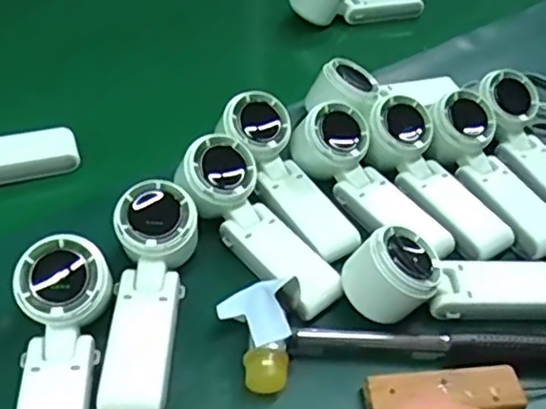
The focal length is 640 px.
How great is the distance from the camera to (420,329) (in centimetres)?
47.0

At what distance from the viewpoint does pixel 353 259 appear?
0.459 m

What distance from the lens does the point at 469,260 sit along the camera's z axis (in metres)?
0.494

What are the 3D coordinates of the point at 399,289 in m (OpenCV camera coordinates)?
(0.085, 0.057, 0.430)

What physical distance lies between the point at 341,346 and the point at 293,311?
0.142 ft

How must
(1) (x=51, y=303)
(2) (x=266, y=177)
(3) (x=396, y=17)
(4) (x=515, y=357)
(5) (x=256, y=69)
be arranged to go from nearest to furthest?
(1) (x=51, y=303) → (4) (x=515, y=357) → (2) (x=266, y=177) → (3) (x=396, y=17) → (5) (x=256, y=69)

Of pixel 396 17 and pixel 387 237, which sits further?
pixel 396 17

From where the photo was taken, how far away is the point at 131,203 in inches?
17.95

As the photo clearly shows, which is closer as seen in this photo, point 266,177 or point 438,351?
point 438,351

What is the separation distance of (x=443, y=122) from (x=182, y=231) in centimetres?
24.7

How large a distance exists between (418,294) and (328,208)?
0.118 meters

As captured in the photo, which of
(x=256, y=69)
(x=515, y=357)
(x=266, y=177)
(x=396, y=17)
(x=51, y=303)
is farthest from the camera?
(x=256, y=69)

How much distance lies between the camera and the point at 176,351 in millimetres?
439

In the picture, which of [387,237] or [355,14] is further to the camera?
[355,14]

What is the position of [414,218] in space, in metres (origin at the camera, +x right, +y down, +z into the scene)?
(0.115, 0.012, 0.515)

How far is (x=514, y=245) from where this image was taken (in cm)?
52.1

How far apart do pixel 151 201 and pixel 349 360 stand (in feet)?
0.586

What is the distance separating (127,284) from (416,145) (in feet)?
0.879

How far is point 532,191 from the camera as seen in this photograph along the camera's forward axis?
1.768 feet

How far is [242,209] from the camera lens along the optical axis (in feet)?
1.650

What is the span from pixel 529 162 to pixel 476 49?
0.216 metres

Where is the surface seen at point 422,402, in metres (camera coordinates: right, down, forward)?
(0.069, 0.092, 0.297)

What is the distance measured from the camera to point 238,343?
448 millimetres
